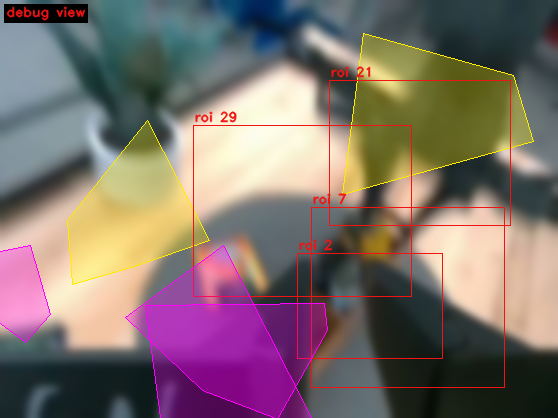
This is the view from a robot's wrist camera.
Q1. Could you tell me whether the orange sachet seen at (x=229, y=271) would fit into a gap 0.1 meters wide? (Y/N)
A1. Y

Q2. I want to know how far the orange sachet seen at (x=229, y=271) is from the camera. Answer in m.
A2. about 0.415 meters

